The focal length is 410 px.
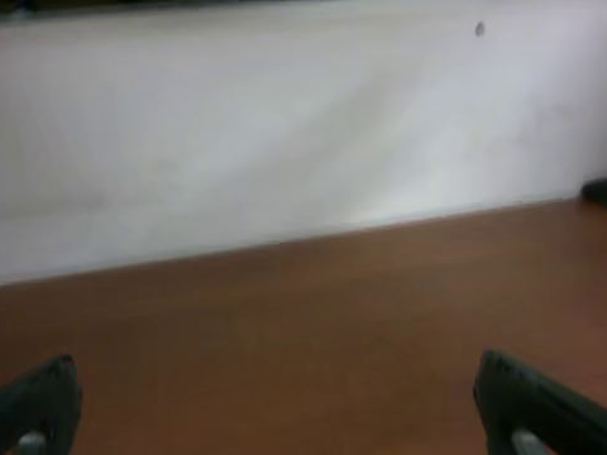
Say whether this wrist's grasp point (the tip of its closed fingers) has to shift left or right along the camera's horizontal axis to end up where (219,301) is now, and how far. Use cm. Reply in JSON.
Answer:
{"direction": "left", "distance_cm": 11.8}

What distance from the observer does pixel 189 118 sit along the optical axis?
0.621 m

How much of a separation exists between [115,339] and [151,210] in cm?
22.4

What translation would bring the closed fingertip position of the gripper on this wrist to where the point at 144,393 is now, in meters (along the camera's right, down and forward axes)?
(-0.173, 0.153, 0.355)

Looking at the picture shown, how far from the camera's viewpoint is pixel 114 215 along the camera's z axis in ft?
2.153

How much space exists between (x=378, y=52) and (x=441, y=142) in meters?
0.203

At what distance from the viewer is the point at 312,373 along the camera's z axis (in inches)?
18.68

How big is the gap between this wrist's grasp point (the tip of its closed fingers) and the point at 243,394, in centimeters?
38.9

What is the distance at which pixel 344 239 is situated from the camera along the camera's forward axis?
2.455 feet

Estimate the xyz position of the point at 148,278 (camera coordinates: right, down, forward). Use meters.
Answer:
(-0.252, 0.083, 0.654)

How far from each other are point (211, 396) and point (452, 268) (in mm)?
411

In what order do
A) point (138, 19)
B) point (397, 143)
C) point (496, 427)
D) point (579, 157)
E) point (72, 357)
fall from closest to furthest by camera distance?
point (496, 427)
point (72, 357)
point (138, 19)
point (397, 143)
point (579, 157)

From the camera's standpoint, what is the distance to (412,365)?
48.2 centimetres

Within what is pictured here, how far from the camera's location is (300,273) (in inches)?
25.83

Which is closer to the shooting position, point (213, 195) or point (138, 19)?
point (138, 19)

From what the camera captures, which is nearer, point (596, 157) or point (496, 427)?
point (496, 427)

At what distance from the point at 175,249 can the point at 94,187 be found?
167 millimetres

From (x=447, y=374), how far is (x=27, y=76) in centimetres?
66.3

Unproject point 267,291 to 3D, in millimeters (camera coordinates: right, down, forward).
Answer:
(-55, 96, 617)

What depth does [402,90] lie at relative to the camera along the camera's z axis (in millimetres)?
687

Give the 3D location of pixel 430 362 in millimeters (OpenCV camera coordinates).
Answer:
(147, 157, 485)

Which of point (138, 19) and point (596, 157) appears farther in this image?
point (596, 157)

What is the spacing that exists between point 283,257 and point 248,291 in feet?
0.350

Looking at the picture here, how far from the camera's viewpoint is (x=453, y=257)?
0.686 meters

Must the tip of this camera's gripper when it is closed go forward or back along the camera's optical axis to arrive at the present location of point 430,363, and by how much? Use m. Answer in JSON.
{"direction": "forward", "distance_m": 0.388}

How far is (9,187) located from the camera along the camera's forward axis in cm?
59.7

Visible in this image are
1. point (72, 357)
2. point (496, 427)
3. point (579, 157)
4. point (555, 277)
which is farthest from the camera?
point (579, 157)
